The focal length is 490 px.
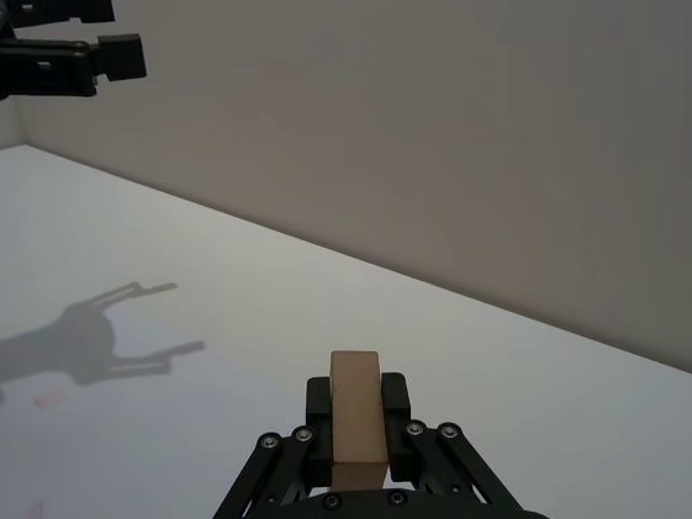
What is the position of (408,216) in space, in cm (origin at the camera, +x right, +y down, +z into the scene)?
(5.7, -3.9, 44.3)

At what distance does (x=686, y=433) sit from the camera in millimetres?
321

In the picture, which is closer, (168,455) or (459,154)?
(168,455)

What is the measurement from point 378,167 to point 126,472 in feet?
1.003

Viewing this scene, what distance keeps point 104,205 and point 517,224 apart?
44.4 cm

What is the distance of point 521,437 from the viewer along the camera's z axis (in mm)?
309

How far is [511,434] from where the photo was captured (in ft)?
1.018

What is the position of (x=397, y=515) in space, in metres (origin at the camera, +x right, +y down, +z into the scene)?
(0.011, 0.056, 0.104)

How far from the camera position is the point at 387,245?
0.466 m

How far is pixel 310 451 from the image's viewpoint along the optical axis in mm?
142

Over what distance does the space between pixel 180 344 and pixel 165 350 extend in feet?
0.038

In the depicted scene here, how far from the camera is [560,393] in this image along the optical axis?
13.46 inches

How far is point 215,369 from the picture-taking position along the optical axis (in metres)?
0.342

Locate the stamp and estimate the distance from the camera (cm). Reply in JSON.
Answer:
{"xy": [358, 420], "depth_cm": 15.4}

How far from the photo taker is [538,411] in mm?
328

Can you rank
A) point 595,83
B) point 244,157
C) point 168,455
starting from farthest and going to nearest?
point 244,157 > point 595,83 > point 168,455

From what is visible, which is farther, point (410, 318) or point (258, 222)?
point (258, 222)

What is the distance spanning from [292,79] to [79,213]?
0.281m
